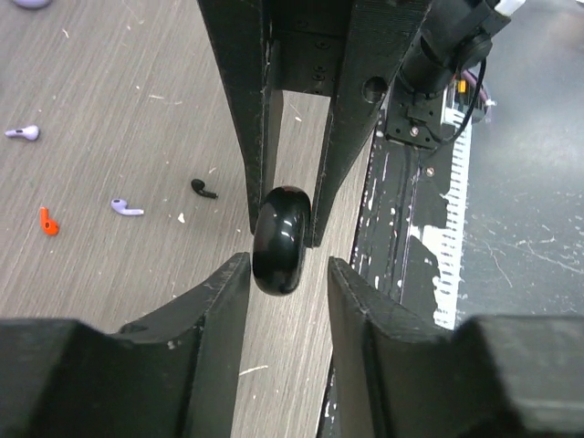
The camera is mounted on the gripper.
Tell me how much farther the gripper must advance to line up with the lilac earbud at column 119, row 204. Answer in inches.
6.4 inches
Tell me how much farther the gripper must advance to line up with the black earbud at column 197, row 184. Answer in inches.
7.6 inches
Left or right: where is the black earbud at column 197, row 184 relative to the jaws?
Left
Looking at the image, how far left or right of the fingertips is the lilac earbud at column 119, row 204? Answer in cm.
Left 17.7 centimeters
